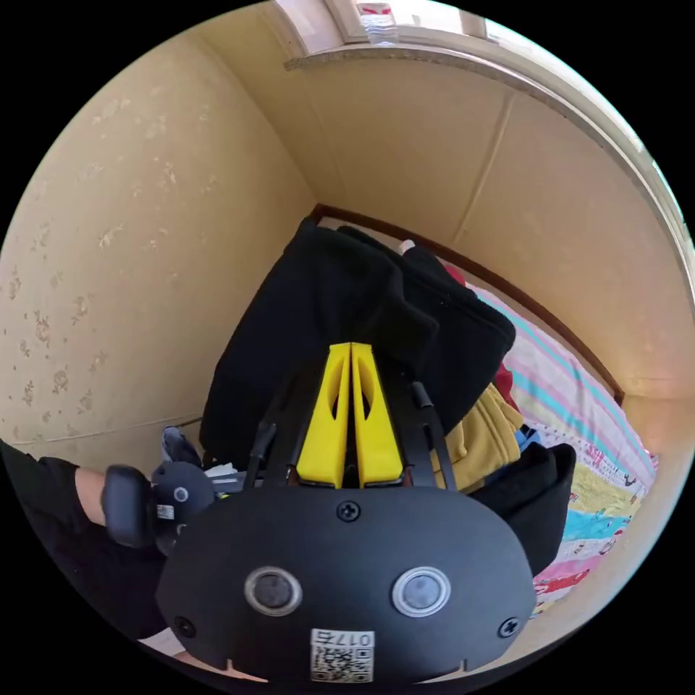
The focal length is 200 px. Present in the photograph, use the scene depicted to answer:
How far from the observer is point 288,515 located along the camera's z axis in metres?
0.042
